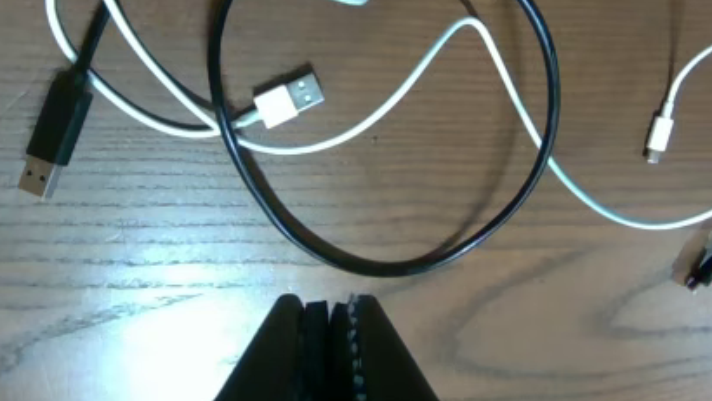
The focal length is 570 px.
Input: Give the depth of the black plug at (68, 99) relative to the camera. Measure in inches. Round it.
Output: Looks like 8 inches.
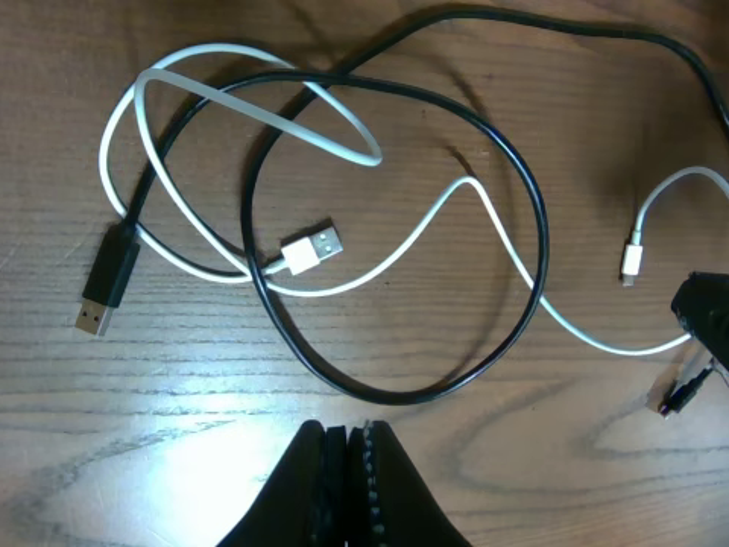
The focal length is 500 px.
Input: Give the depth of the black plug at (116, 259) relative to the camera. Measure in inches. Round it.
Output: Looks like 8 inches.
